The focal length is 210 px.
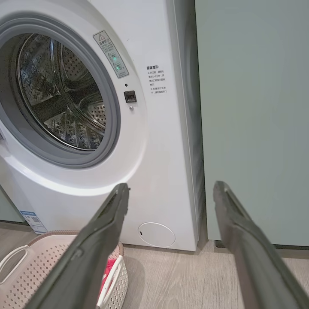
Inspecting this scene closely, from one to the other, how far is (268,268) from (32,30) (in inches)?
20.11

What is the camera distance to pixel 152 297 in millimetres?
545

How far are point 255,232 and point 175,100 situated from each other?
13.21 inches

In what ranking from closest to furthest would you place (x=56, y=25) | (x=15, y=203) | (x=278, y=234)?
1. (x=56, y=25)
2. (x=278, y=234)
3. (x=15, y=203)

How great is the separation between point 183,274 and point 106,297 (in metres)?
0.252

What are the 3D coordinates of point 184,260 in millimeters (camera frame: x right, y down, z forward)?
(91, 317, 618)

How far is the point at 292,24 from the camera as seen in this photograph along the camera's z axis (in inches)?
11.13

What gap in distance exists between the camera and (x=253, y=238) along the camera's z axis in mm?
70

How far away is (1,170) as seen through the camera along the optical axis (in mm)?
640

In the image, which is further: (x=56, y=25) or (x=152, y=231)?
(x=152, y=231)

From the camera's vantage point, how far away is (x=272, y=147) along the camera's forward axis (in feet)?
1.268

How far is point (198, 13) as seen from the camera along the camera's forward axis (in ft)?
1.011

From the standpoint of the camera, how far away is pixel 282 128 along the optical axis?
1.191ft

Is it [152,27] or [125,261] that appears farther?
[125,261]

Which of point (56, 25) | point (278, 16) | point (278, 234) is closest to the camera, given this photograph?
point (278, 16)

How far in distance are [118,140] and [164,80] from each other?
187 mm

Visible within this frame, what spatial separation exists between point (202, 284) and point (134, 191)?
0.311 m

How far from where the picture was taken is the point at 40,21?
1.275 ft

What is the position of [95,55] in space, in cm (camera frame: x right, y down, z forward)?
(-11.1, -18.5, 40.2)

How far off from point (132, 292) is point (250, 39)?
2.119 feet

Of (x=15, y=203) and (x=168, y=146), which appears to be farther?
(x=15, y=203)

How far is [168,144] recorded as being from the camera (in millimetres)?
436

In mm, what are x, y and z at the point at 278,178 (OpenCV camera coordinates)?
(259, 51, 416)
